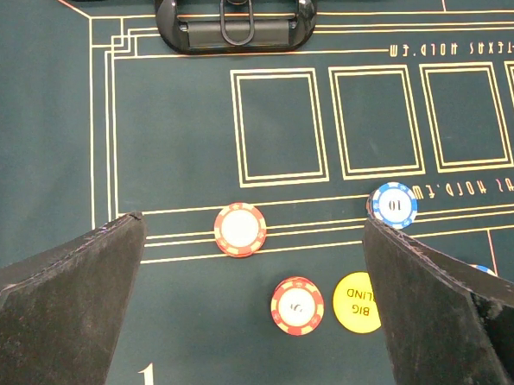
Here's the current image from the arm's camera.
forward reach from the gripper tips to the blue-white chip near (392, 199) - 10.9 cm
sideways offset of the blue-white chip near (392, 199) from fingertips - right 11.2 cm
